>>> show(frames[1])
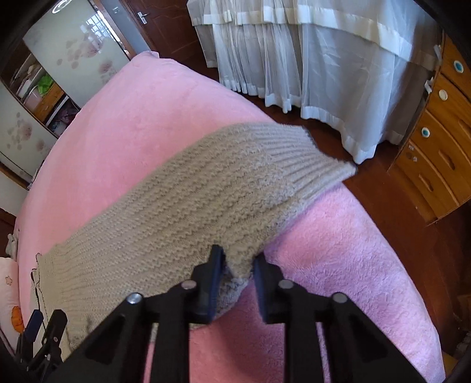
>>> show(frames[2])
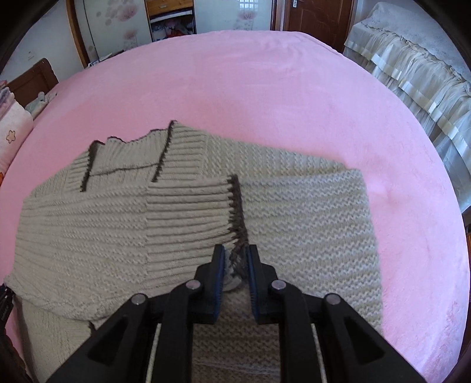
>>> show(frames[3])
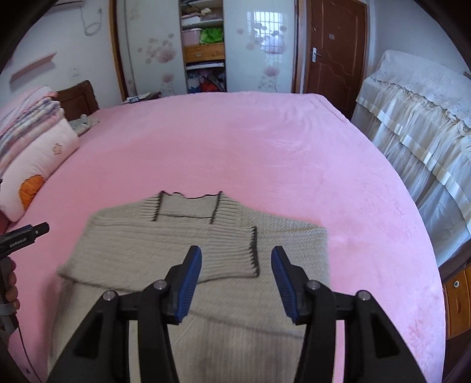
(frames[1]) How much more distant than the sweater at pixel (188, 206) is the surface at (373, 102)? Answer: Roughly 23cm farther from the camera.
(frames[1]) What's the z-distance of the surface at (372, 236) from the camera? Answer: Roughly 10cm from the viewpoint.
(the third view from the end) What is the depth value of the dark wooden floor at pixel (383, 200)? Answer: The camera is 55cm from the dark wooden floor at pixel (383, 200).
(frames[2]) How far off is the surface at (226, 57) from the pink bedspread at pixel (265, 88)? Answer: It's about 23cm.
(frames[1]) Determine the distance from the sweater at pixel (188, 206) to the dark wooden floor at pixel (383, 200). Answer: approx 74cm
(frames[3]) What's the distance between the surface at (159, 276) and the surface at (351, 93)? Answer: About 286cm, straight-line.
